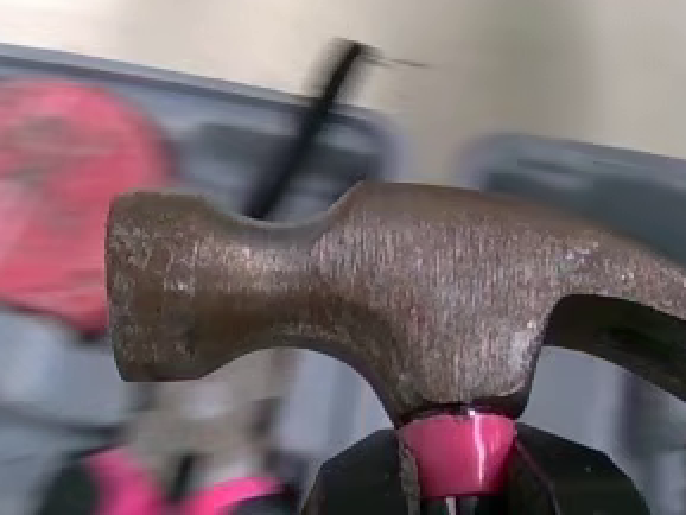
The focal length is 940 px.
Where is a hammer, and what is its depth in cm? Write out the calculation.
Location: (416, 304)
Edge pixels: (467, 191), (467, 407)
Span in pixels = 407 - 191 = 216 px
Real span: about 2.3 cm
Depth = focal length * real span / span in pixels = 940 * 2.3 / 216 = 10.0 cm
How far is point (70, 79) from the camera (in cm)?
21.2
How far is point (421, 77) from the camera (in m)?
0.244
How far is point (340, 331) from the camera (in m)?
0.094
